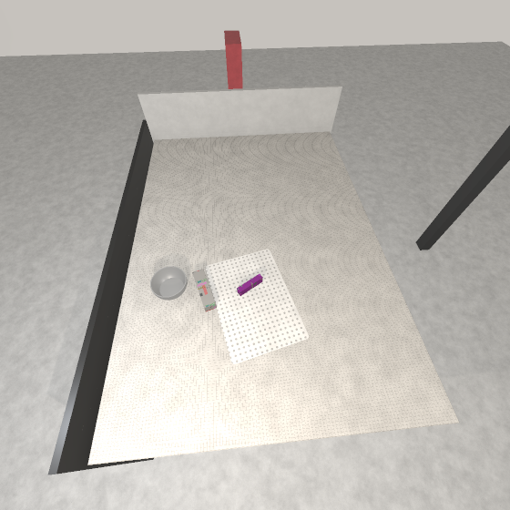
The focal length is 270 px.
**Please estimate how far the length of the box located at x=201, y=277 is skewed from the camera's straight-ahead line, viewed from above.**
23 degrees

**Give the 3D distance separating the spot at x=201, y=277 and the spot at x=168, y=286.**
5.4 in

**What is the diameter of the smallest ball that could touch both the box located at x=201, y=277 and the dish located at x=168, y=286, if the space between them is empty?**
1.1 in

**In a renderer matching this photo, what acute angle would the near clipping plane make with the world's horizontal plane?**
35 degrees

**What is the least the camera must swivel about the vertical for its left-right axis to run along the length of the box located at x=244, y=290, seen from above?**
37 degrees

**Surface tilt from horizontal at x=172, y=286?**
0 degrees

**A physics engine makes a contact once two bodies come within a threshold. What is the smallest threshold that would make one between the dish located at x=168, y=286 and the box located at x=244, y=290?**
7.5 in

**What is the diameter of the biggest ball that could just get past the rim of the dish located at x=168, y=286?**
5.0 in

